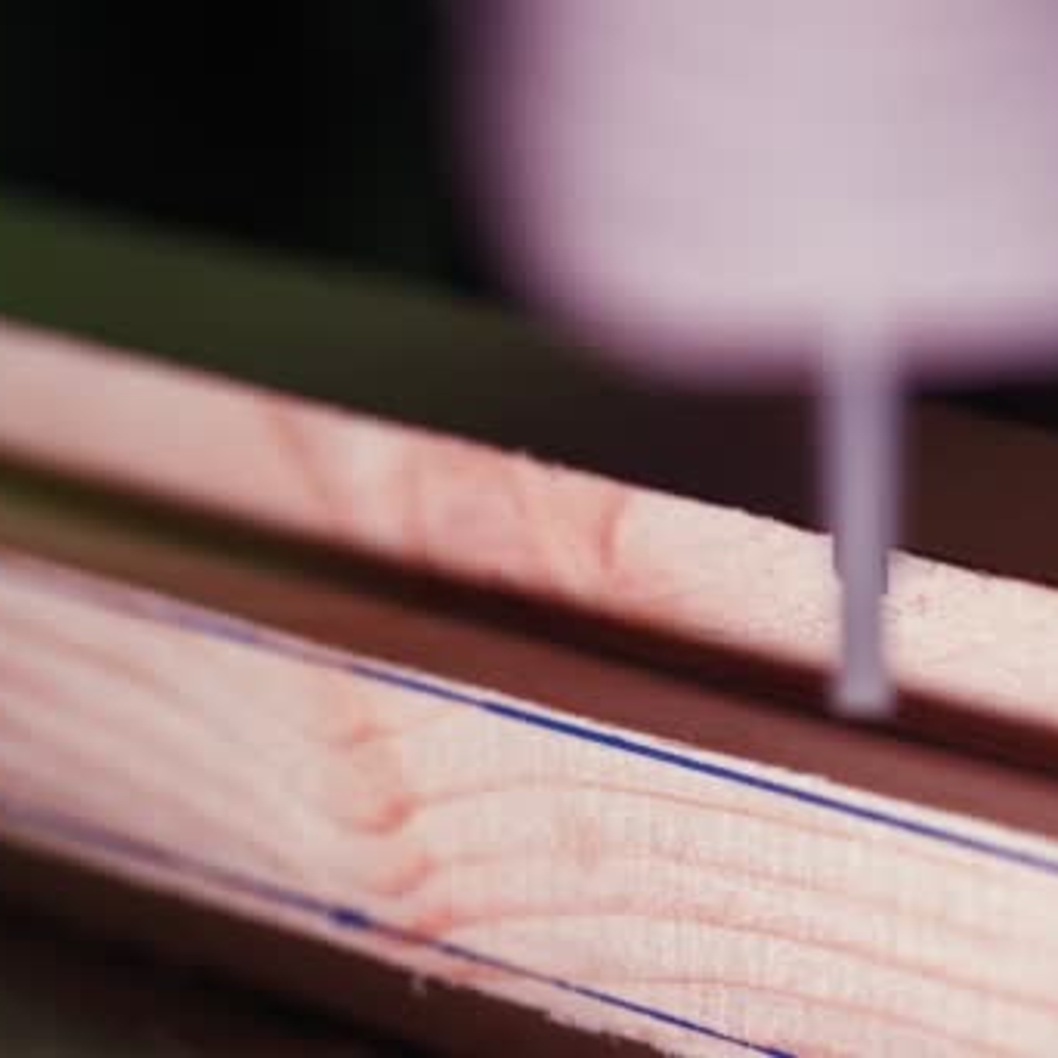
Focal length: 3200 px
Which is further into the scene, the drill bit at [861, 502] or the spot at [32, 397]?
spot at [32, 397]
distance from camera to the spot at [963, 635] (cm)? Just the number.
18.0
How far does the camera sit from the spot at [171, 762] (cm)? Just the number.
20.7
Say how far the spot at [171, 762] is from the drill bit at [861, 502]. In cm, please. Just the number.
5.7
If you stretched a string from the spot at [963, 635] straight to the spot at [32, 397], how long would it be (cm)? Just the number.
7.5
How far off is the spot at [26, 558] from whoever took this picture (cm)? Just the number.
20.9
